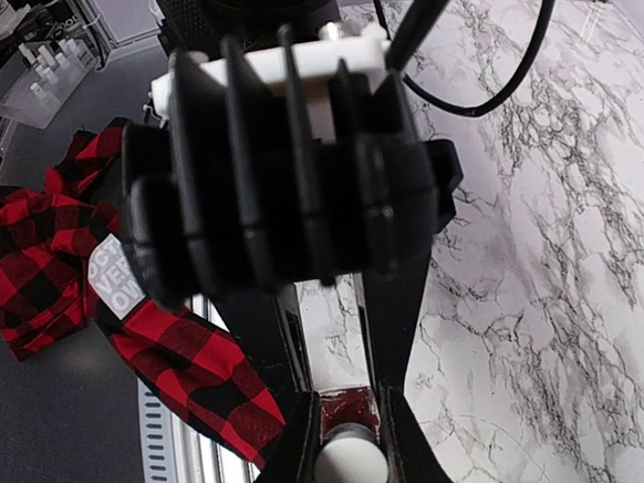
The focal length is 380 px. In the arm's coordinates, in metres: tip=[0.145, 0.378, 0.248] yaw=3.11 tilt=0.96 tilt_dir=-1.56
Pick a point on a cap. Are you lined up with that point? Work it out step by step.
Cap: at (352, 465)
Spot straight below the gripper: (351, 407)
Error right in the picture ≈ 0.001 m
Error up in the picture ≈ -0.013 m
Picture right, in the arm's axes = (cos(yaw), sin(yaw)) = (cos(3.11), sin(3.11)) = (-1.000, 0.032)
Picture up, in the arm's axes = (-sin(yaw), cos(yaw)) = (-0.032, -1.000)
Move = error right * picture right + error up * picture up = 0.001 * (-1.000, 0.032) + (-0.013) * (-0.032, -1.000) = (-0.001, 0.013) m
Target = tip + move = (0.145, 0.378) + (-0.001, 0.013) = (0.144, 0.391) m
Length of the move = sqrt((-0.001)^2 + 0.013^2) = 0.013 m
Lined up (within 0.02 m)? 0.013 < 0.02, so yes
